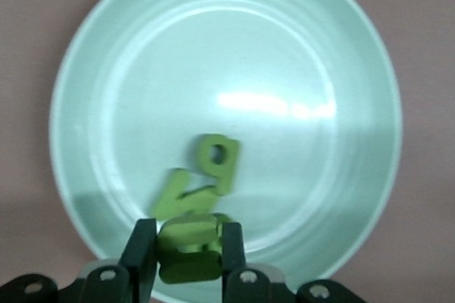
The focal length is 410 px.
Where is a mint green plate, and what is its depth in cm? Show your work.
Location: (238, 43)
Edge pixels: (57, 83), (400, 137)
Apparent span = sqrt((400 - 57)^2 + (137 - 83)^2) = 347 px
Actual span ≈ 19.8 cm
Distance from the camera = focal length * actual span / apparent span = 410 * 19.8 / 347 = 23.4 cm
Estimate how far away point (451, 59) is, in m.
0.293
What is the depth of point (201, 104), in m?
0.239
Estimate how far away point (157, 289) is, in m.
0.211
